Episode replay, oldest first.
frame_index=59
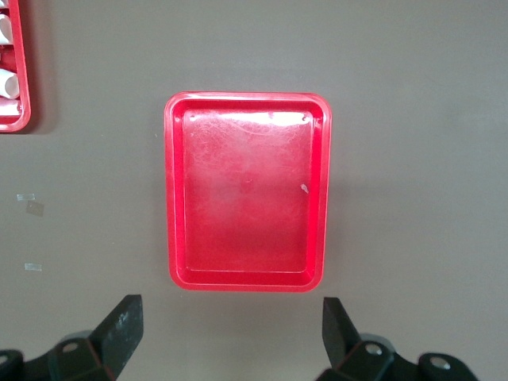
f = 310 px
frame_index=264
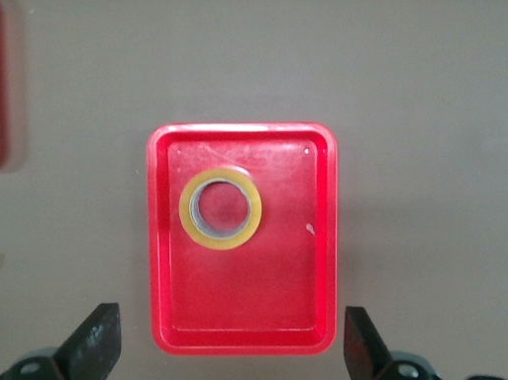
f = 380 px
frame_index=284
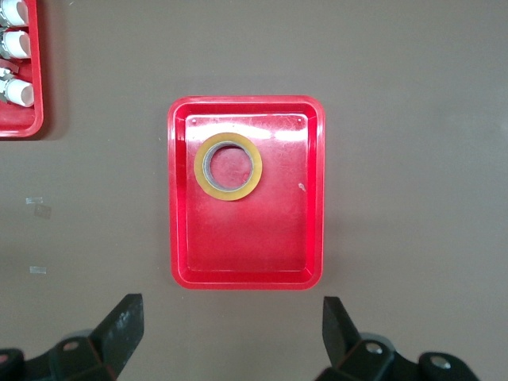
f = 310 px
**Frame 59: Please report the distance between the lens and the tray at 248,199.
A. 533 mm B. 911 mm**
A. 533 mm

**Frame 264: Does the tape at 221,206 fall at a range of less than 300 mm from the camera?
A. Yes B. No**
B. No

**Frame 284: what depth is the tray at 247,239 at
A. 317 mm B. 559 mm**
B. 559 mm

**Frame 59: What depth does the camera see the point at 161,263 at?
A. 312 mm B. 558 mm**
B. 558 mm

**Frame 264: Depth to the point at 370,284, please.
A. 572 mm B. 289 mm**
A. 572 mm

